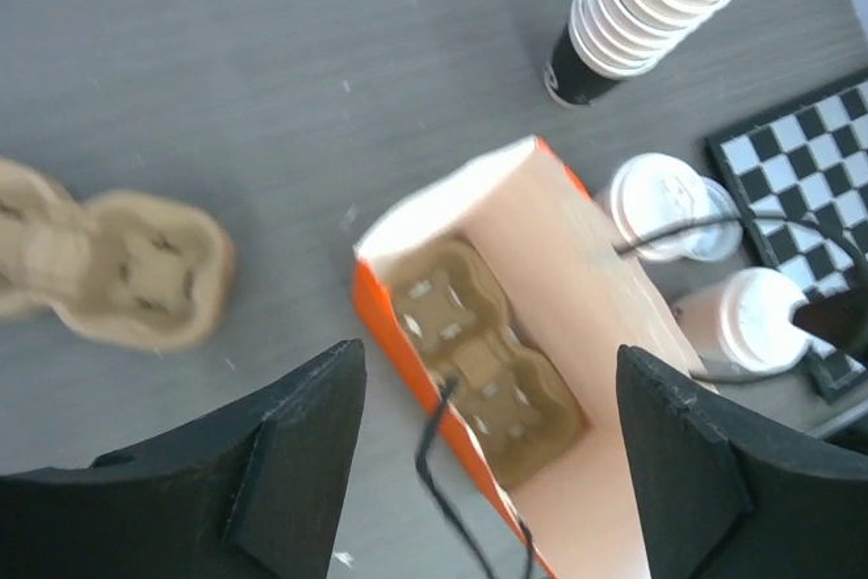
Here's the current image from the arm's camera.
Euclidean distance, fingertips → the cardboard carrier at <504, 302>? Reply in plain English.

About 13.9 inches straight-line.

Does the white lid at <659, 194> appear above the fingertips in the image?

Yes.

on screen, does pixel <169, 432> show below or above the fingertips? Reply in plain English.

In the photo, pixel <169, 432> is below the fingertips.

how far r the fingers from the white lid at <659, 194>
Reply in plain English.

It's 14.0 inches.

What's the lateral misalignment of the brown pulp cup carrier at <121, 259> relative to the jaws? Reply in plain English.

Looks like 11.1 inches to the left.

